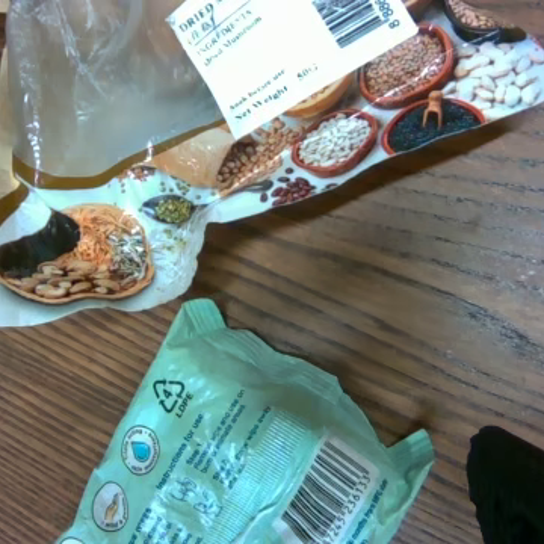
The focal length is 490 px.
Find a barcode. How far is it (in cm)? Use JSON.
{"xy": [318, 516], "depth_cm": 11.9}
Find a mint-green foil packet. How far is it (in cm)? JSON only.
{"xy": [250, 461], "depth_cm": 12.5}
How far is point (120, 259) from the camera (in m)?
0.127
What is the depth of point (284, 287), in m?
0.149
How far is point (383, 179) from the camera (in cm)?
14.3
